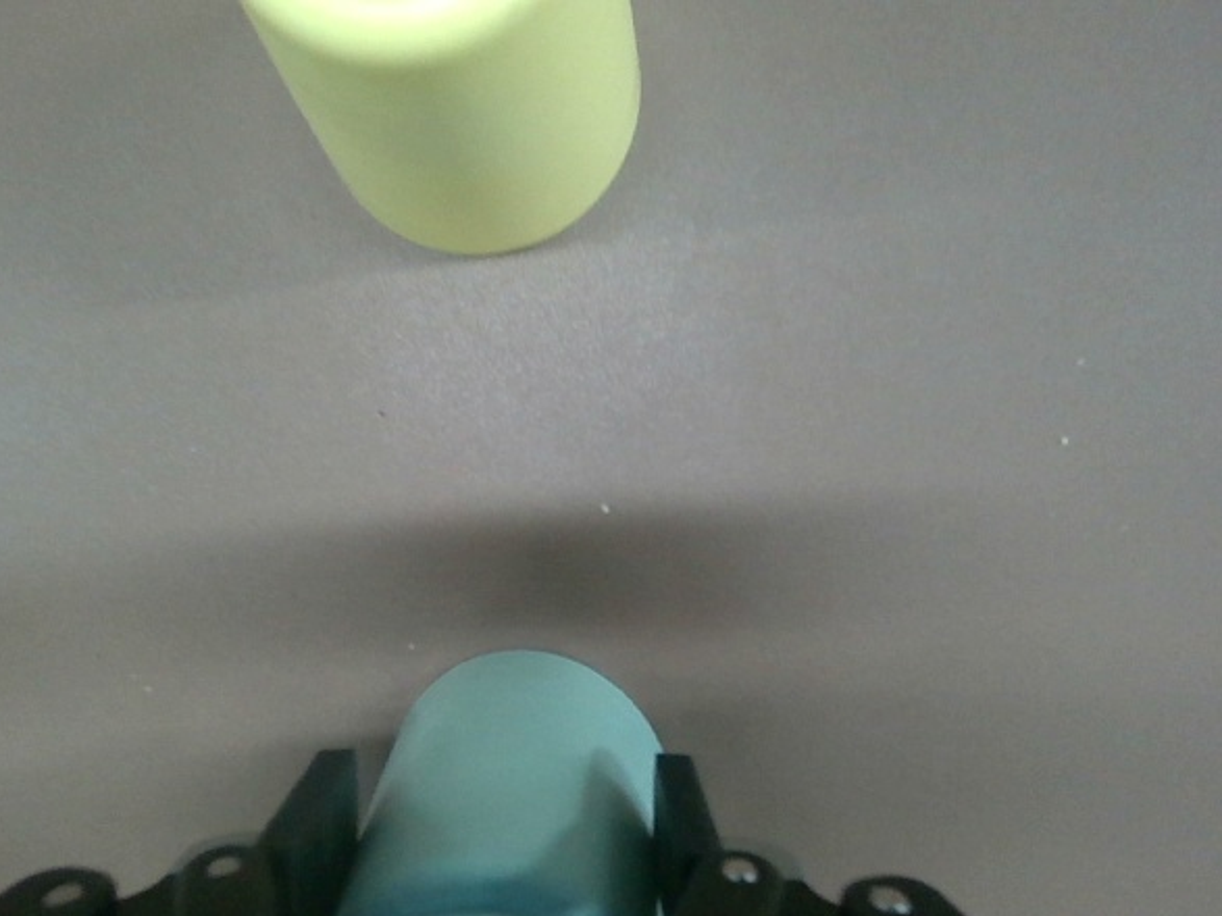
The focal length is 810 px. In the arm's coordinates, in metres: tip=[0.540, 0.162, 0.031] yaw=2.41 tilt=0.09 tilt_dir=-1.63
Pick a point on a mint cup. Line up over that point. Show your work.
Mint cup: pixel (504, 873)
Spot straight below the gripper: (510, 796)
Offset right in the picture ≈ 0.004 m
Offset up in the picture ≈ 0.008 m (measured in the arm's xy plane; from this camera angle, the point appears below the landing spot)
Picture right, in the arm's axes = (cos(yaw), sin(yaw)) = (cos(2.41), sin(2.41)) = (-0.744, 0.668)
Picture up, in the arm's axes = (-sin(yaw), cos(yaw)) = (-0.668, -0.744)
Move = offset right × picture right + offset up × picture up = 0.004 × (-0.744, 0.668) + 0.008 × (-0.668, -0.744) = (-0.008, -0.003) m
Goal = tip + move = (0.540, 0.162) + (-0.008, -0.003) = (0.532, 0.159) m
Length of the move = √((-0.008)² + (-0.003)²) = 0.009 m
Lined up before the move (within 0.02 m)? 0.009 < 0.02, so yes
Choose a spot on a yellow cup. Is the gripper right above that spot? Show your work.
Yellow cup: pixel (477, 119)
Spot straight below the gripper: (510, 796)
Offset right in the picture ≈ 0.000 m
Offset up in the picture ≈ 0.123 m
Picture right, in the arm's axes = (cos(yaw), sin(yaw)) = (cos(2.41), sin(2.41)) = (-0.744, 0.668)
Picture up, in the arm's axes = (-sin(yaw), cos(yaw)) = (-0.668, -0.744)
Move = offset right × picture right + offset up × picture up = 0.000 × (-0.744, 0.668) + 0.123 × (-0.668, -0.744) = (-0.082, -0.092) m
Goal = tip + move = (0.540, 0.162) + (-0.082, -0.092) = (0.458, 0.070) m
Length of the move = √((-0.082)² + (-0.092)²) = 0.123 m
Lined up (within 0.02 m)? 0.123 ≥ 0.02, so no
